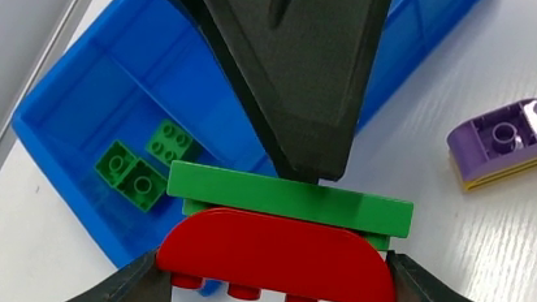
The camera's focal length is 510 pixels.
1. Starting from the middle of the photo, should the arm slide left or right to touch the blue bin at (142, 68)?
Left.
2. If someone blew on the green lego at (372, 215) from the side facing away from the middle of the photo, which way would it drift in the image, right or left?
Left.
